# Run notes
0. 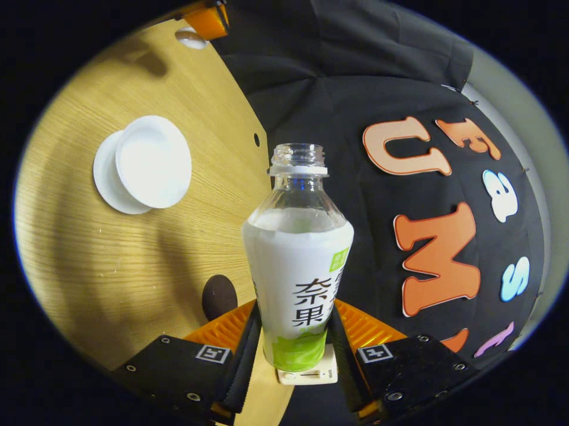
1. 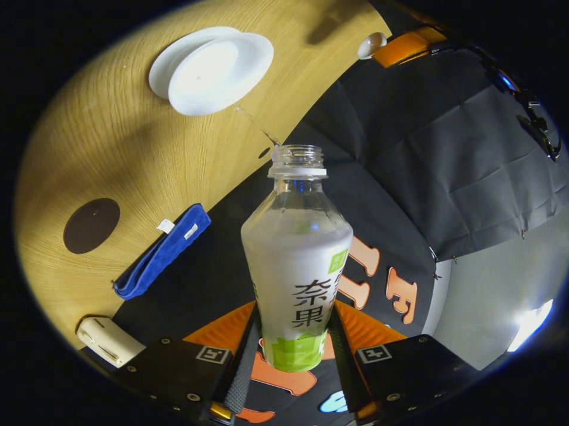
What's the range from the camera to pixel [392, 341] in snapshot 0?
6.2 cm
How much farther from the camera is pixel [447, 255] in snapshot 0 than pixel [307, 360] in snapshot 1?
26.4 cm
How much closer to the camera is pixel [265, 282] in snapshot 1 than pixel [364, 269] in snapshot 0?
36.4 cm
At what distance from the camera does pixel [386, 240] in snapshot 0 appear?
45.7 cm
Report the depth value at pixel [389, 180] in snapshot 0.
50.3 cm
